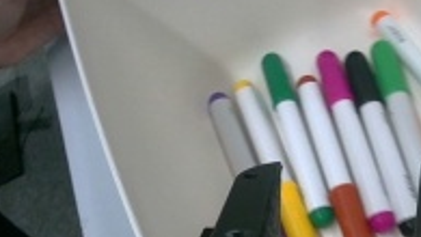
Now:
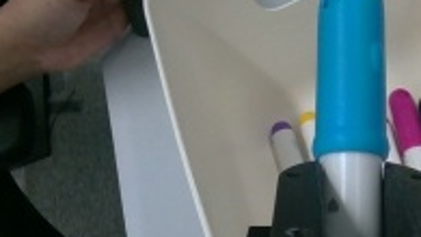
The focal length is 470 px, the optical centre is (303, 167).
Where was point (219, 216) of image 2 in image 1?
[128, 152]
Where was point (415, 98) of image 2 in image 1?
[340, 56]
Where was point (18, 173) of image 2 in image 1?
out of view
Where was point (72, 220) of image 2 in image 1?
[51, 236]
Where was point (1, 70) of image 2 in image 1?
out of view
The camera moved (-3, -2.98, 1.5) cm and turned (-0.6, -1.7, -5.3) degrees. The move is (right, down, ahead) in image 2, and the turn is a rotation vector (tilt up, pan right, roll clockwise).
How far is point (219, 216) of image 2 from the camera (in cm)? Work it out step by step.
In image 1: (128, 152)
Lens distortion: small
Without the rotation = (128, 152) rotated by (0.6, 1.7, 5.3) degrees = (146, 132)
Parallax in y = 132 - 216 = -84 px
Pixels from centre = 132 - 167 = -35 px
Depth = (focal length · move down - pixels from centre · move ahead) / parallax = (470 · (-2.98) - (-35) · 1.5) / (-84) = (-1400.6 - (-52.5)) / (-84) = -1348.1 / (-84) = 16.0 cm
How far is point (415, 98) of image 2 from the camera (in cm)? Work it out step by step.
In image 1: (340, 56)
Lens distortion: small
Without the rotation = (340, 56) rotated by (0.6, 1.7, 5.3) degrees = (365, 55)
Parallax in x = 365 - 415 = -50 px
Pixels from centre = 365 - 303 = 62 px
Depth = (focal length · move right - pixels from centre · move ahead) / parallax = (470 · (-3) - 62 · 1.5) / (-50) = (-1410 - 93) / (-50) = -1503 / (-50) = 30.1 cm
